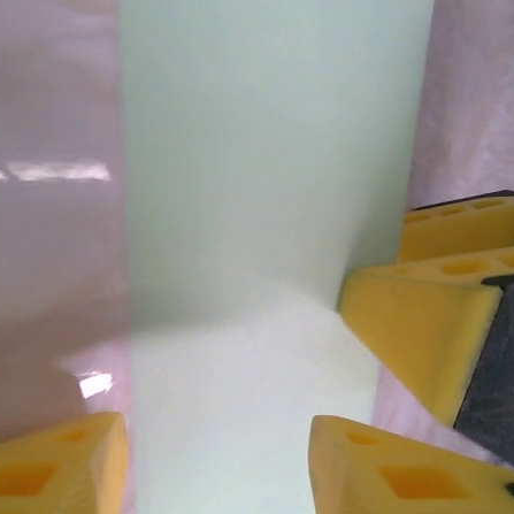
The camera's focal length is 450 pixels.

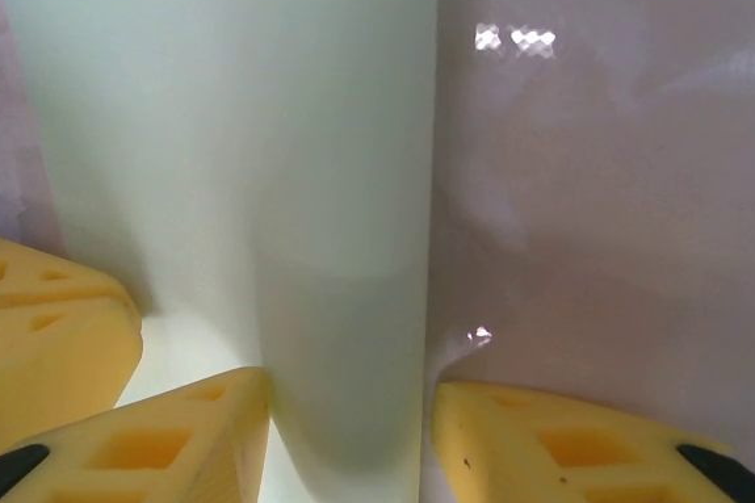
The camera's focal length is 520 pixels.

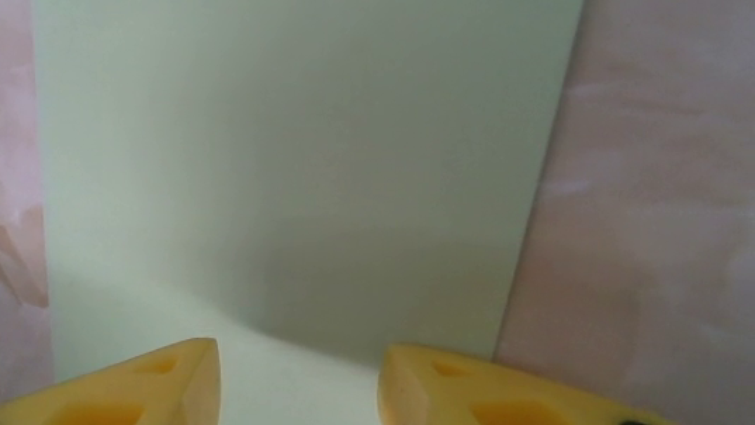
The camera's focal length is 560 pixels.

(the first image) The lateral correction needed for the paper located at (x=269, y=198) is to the right.
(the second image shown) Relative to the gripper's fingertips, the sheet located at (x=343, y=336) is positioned 4 mm left, 16 mm up and 4 mm back.
